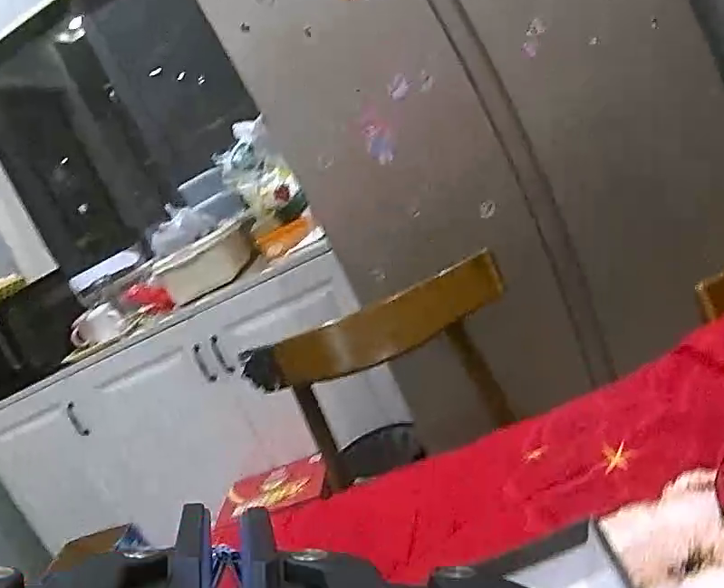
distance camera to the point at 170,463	6.1 ft
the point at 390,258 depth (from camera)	4.3 ft
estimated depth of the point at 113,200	7.1 ft
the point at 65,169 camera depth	7.0 ft
